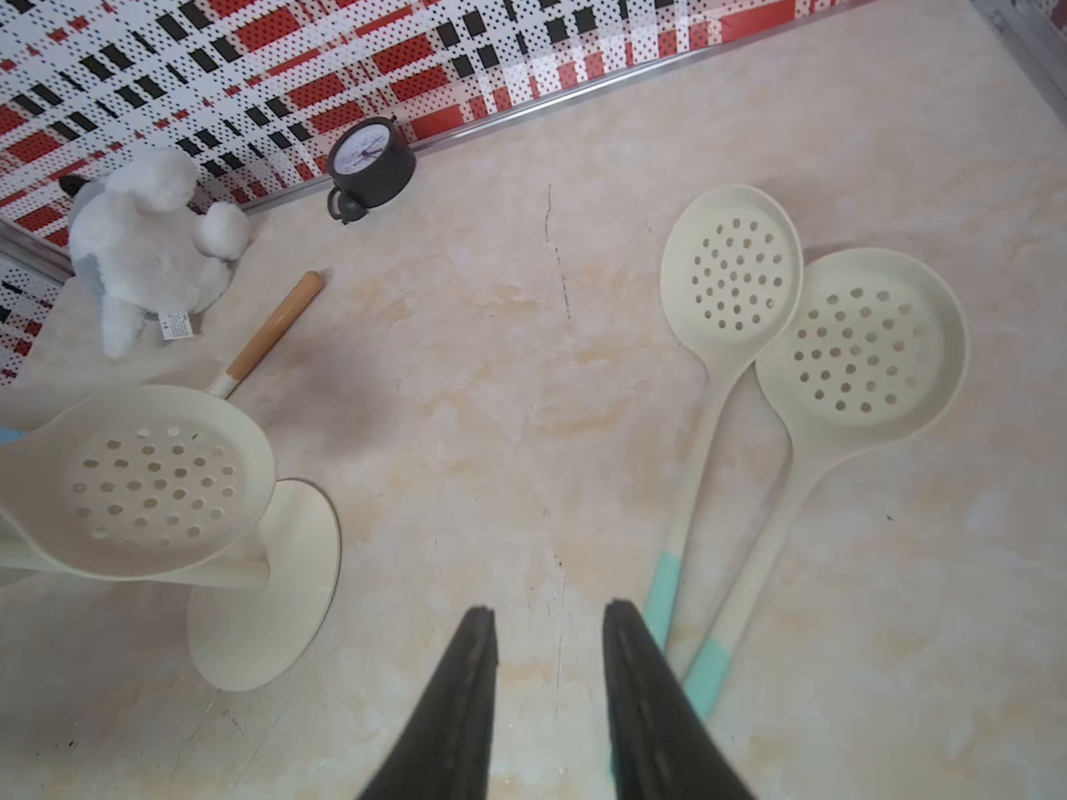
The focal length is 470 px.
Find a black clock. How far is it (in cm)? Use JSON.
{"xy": [370, 155], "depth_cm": 51.1}
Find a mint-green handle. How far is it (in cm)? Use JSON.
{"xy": [658, 613], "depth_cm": 26.6}
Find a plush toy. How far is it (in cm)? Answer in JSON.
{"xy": [148, 251], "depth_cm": 47.9}
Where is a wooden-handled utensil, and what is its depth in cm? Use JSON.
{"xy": [296, 301], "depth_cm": 47.8}
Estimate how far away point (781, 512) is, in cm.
26.9
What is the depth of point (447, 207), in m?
0.484
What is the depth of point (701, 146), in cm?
40.8
